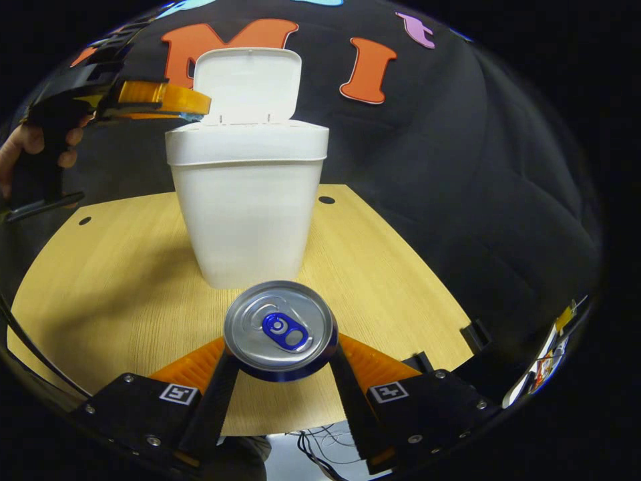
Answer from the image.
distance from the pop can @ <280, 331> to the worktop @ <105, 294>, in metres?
About 0.342 metres.

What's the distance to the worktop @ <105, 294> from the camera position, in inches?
It's roughly 8.0 inches from the lens.

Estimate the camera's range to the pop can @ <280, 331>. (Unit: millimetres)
Roughly 106 millimetres.

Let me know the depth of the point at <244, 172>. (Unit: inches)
Close to 7.2 inches.

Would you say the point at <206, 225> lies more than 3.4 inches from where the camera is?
Yes.

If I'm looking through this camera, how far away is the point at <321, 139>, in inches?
It's 7.4 inches away.

